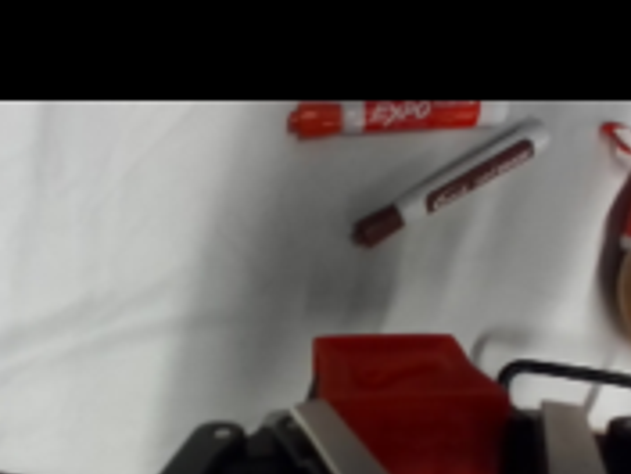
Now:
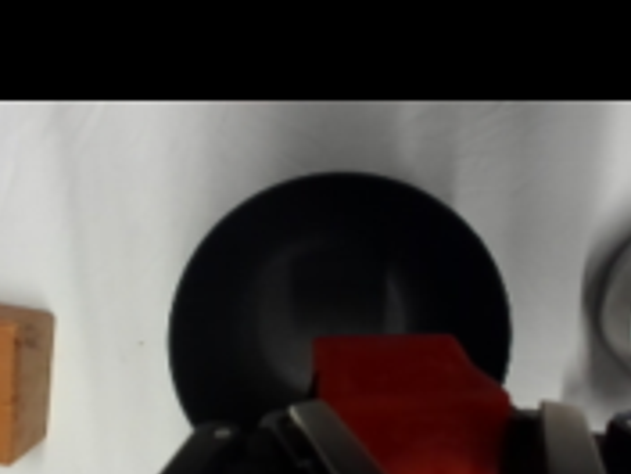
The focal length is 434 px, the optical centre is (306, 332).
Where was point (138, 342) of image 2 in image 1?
out of view
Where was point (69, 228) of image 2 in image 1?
out of view
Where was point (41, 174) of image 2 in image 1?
out of view
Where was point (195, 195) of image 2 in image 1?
out of view
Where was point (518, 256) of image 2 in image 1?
out of view
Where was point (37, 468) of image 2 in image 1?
out of view
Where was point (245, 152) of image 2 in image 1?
out of view
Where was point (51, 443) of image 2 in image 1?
out of view
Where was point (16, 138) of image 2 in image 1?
out of view
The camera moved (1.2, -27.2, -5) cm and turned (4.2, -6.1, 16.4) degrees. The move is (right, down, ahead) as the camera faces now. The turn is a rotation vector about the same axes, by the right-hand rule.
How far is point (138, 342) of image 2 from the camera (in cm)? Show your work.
Same point in image 1: out of view, so can't triangulate
Estimated depth: about 27.9 cm
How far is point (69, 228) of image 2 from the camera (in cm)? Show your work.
Same point in image 1: out of view, so can't triangulate
Estimated depth: about 26.4 cm
